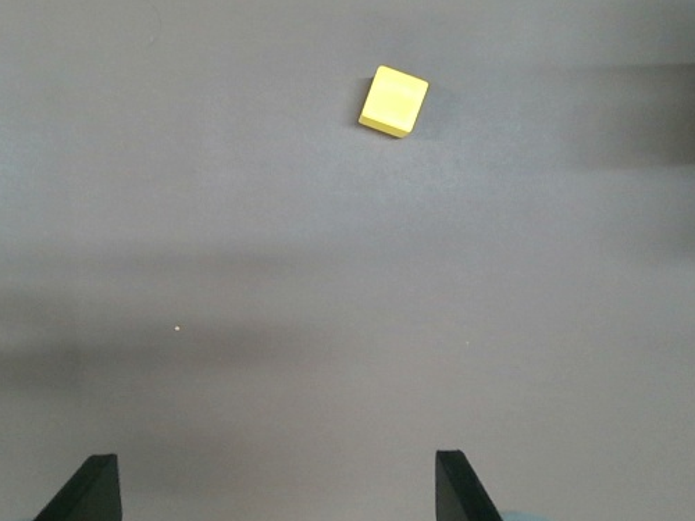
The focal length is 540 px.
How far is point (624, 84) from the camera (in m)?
0.547
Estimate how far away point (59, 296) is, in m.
0.586
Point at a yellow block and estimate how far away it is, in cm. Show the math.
Pixel: (392, 100)
Edge pixels: (383, 132), (404, 73)
Span in the image = sqrt((404 - 383)^2 + (132 - 73)^2) = 63 px
Actual span ≈ 5.7 cm
Distance from the camera = focal length * actual span / span in the image = 540 * 5.7 / 63 = 48.9 cm
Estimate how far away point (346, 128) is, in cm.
55.9
